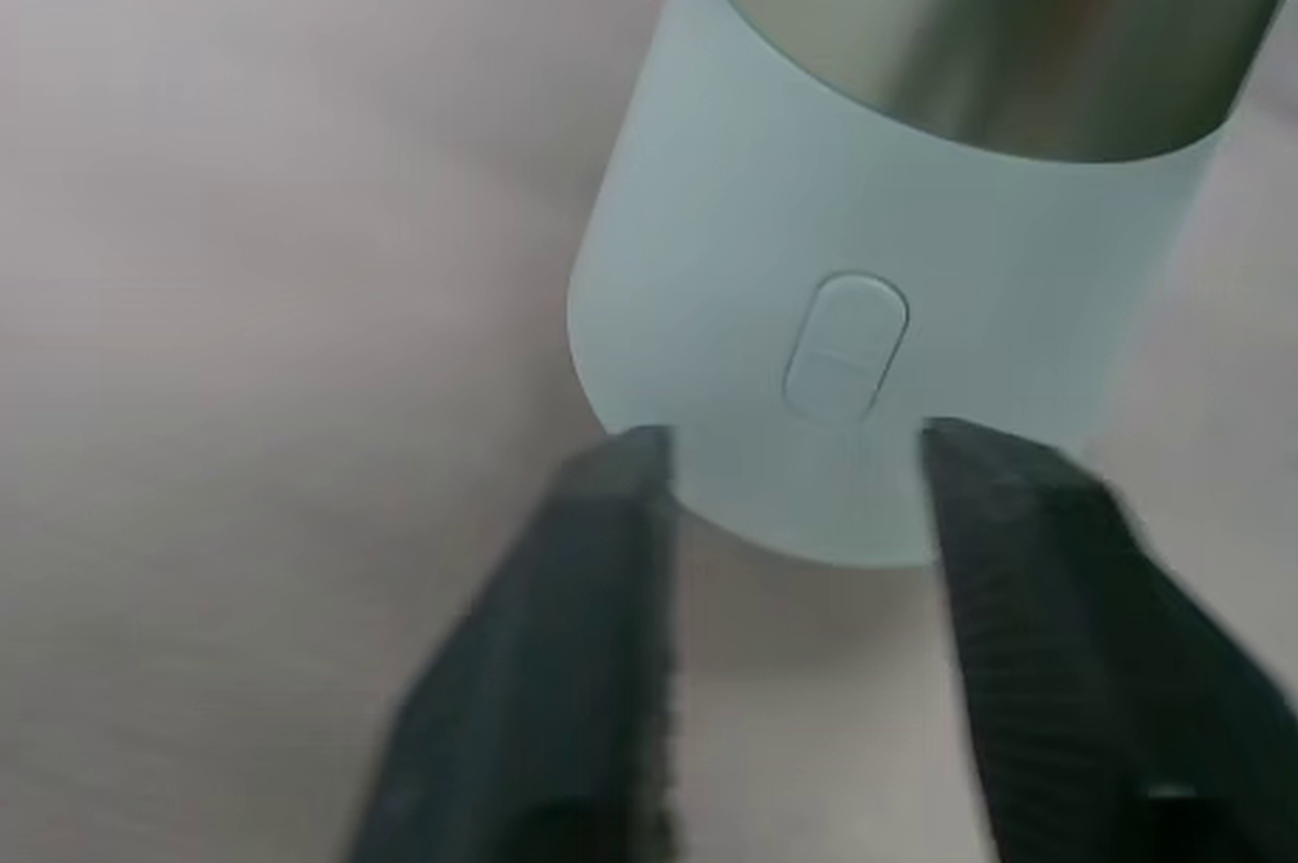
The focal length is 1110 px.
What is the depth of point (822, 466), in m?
0.132
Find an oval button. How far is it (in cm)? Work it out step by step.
Location: (847, 342)
Edges: (802, 331), (888, 366)
Apparent span = sqrt((888 - 802)^2 + (366 - 331)^2) = 93 px
Physical span: about 1.1 cm
Depth = focal length * physical span / apparent span = 1110 * 1.1 / 93 = 13.1 cm
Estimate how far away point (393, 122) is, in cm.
20.4
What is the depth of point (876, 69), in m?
0.110
